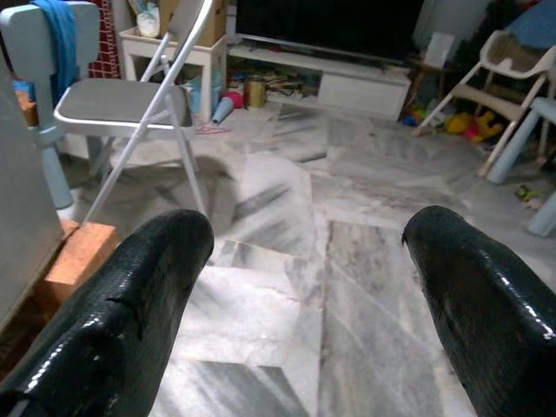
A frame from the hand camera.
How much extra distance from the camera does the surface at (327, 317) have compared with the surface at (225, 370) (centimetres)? 15.0 cm
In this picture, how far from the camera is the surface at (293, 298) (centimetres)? 104.3 cm
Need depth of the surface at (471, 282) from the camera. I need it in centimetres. 7.0 cm
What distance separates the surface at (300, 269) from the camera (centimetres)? 113.8 cm
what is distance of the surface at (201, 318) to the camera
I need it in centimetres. 95.4 cm
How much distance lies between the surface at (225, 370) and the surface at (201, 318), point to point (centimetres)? 15.8 cm
